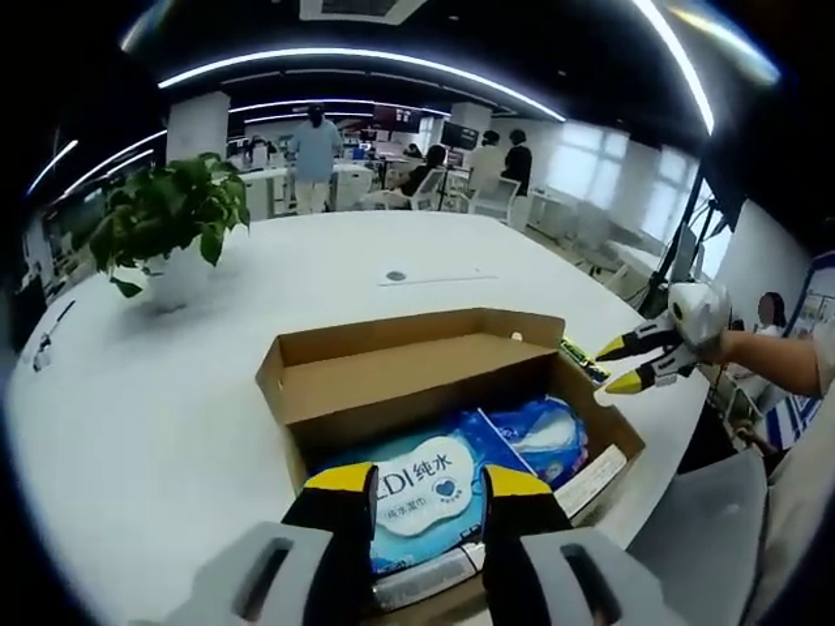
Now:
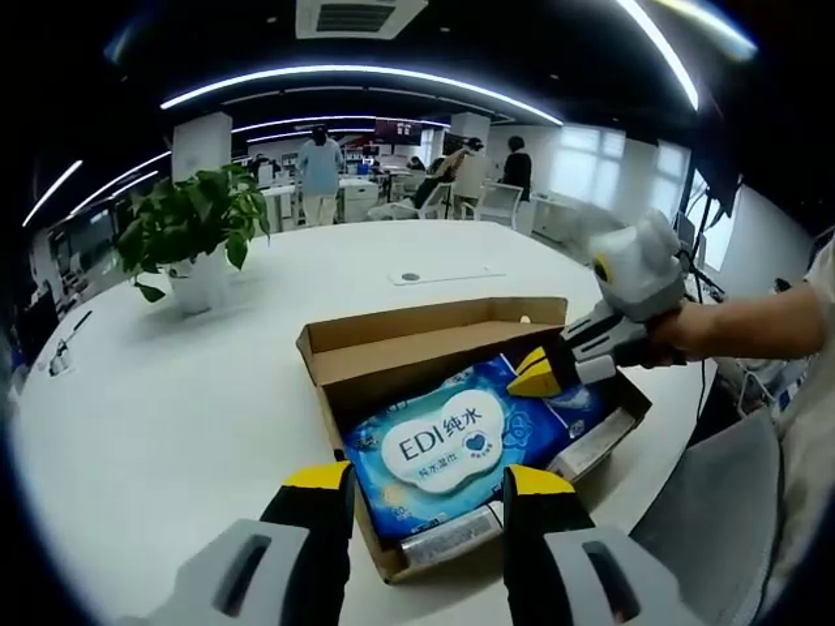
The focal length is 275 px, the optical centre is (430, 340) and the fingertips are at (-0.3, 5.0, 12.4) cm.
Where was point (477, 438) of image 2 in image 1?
[447, 484]
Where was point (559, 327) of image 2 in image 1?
[553, 353]
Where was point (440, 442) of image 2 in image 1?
[409, 486]
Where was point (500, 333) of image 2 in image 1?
[487, 356]
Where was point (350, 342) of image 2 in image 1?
[325, 355]
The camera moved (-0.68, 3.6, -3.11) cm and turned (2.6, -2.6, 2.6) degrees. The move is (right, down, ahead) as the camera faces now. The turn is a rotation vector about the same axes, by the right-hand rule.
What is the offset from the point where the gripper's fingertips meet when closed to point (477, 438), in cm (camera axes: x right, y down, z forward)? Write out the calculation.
In image 1: (447, 484)
Lens distortion: too large to triangulate
Estimated depth: about 21.8 cm
Right of the camera: about 3.9 cm
Down from the camera: about 8.2 cm
From the fingertips = (right, down, depth) - fingertips = (3.9, 8.2, 21.8) - (-0.3, 5.0, 12.4) = (4.2, 3.2, 9.4) cm
Between the fingers? no
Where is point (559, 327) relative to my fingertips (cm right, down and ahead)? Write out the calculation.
In image 1: (553, 353)
Lens distortion: small
With the camera's turn undone = (553, 353) rotated by (-2.6, 2.6, -2.6) degrees = (569, 360)
Shift in y = 360 - 327 = 33 px
Pixels from centre = 360 - 340 = 20 px
Depth = (focal length * move down - pixels from centre * move ahead) / shift = (275 * 3.6 - 20 * (-3.11)) / 33 = (990 - (-62.2)) / 33 = 1052.2 / 33 = 31.9 cm
Right of the camera: about 16.2 cm
Down from the camera: about -1.6 cm
From the fingertips = (right, down, depth) - fingertips = (16.2, -1.6, 31.9) - (-0.3, 5.0, 12.4) = (16.5, -6.6, 19.5) cm
Between the fingers? no
